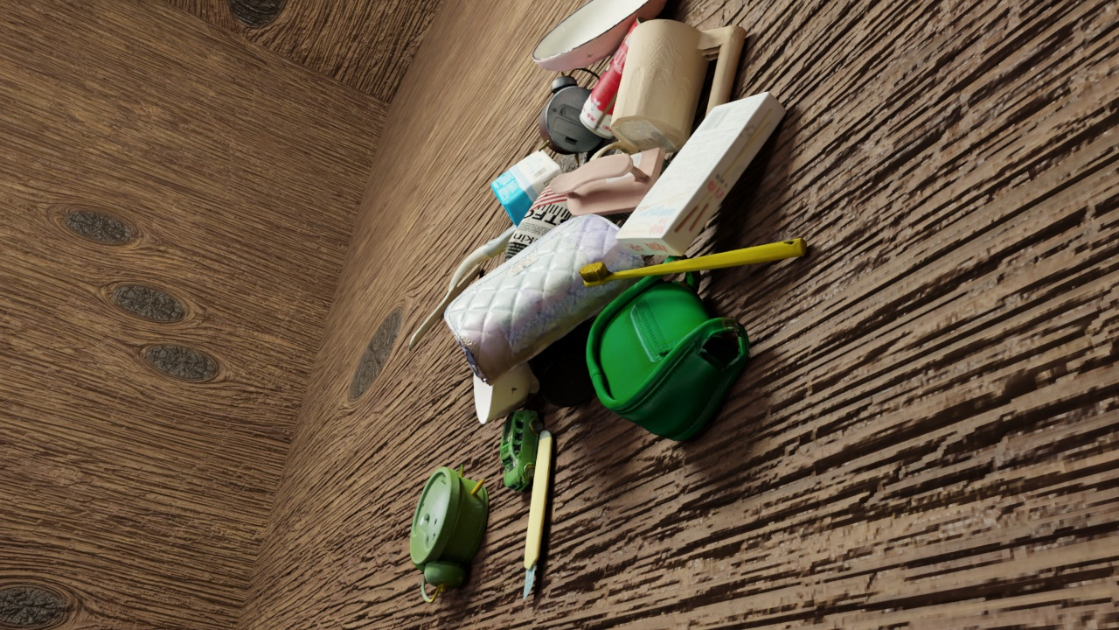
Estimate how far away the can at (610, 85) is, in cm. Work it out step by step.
Edge pixels: (636, 19), (607, 138)
Real span across the view ≈ 14.3 cm
Span in the image = √((636 - 607)² + (138 - 19)²) = 122 px
Focal length ≈ 800 px
Distance = focal length · real span / span in the image = 800 · 14.3 / 122 = 93.8 cm
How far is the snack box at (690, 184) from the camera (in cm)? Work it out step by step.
Edge pixels: (767, 91), (642, 255)
Real span across the view ≈ 17.5 cm
Span in the image = √((767 - 642)² + (255 - 91)²) = 206 px
Distance = focal length · real span / span in the image = 800 · 17.5 / 206 = 68.0 cm
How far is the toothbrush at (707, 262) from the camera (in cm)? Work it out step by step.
Edge pixels: (581, 277), (808, 245)
Real span across the view ≈ 17.8 cm
Span in the image = √((808 - 581)² + (277 - 245)²) = 229 px
Distance = focal length · real span / span in the image = 800 · 17.8 / 229 = 62.2 cm
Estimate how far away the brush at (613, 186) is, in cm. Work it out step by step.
Edge pixels: (547, 188), (662, 171)
Real span across the view ≈ 12.0 cm
Span in the image = √((662 - 547)² + (188 - 171)²) = 116 px
Distance = focal length · real span / span in the image = 800 · 12.0 / 116 = 82.8 cm
